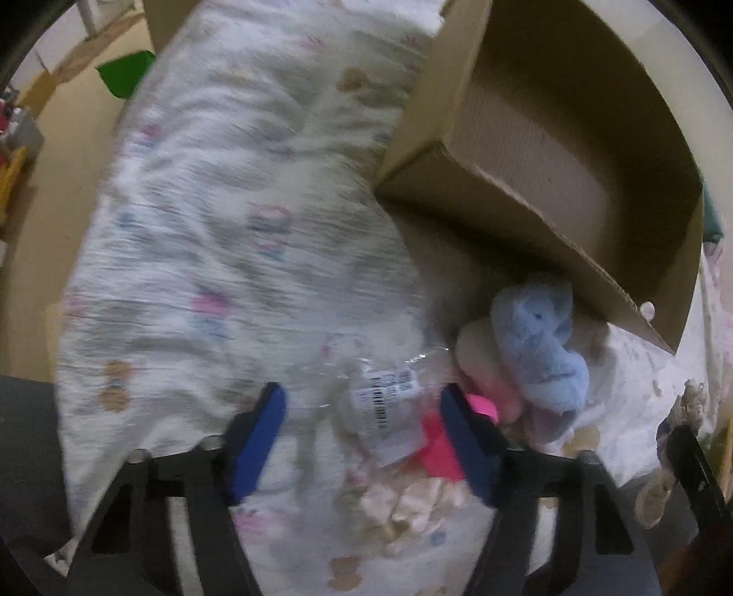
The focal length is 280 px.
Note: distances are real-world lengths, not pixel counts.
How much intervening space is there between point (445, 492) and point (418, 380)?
62 millimetres

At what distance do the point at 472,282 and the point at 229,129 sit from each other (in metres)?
0.172

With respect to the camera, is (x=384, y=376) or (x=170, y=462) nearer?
(x=170, y=462)

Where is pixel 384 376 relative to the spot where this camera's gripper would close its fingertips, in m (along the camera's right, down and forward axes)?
(0.009, -0.008, -0.016)

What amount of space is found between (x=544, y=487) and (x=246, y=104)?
0.768 feet

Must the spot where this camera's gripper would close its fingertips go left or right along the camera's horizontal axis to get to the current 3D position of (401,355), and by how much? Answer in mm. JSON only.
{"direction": "right", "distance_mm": 20}

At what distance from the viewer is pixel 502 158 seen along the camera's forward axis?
0.534 ft

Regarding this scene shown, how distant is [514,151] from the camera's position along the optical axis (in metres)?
0.162

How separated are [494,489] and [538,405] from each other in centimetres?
7.2

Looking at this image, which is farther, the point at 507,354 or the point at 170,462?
the point at 507,354

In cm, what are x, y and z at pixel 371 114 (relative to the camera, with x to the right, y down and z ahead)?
(0.6, -13.1, 15.5)

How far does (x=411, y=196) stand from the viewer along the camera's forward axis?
0.126m

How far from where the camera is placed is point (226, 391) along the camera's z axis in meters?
0.123

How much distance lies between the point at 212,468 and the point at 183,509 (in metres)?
0.086

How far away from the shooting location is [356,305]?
0.137 meters

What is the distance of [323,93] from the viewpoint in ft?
0.494

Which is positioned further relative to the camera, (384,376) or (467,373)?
(467,373)

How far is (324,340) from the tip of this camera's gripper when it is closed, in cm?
2.8

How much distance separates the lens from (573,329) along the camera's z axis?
184 millimetres

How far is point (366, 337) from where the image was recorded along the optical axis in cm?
13.9

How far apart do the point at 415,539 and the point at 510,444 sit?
8.3cm

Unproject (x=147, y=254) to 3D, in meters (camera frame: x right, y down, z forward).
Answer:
(-0.107, -0.029, 0.109)

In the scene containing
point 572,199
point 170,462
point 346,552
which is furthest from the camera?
point 572,199

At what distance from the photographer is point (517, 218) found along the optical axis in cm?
8.7

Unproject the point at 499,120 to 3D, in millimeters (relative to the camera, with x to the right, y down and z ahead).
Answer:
(101, -141, 155)

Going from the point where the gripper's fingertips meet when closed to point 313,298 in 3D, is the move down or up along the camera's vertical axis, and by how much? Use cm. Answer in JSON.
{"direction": "up", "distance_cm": 4.1}

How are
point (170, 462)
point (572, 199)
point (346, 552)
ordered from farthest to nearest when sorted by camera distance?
point (572, 199) → point (346, 552) → point (170, 462)
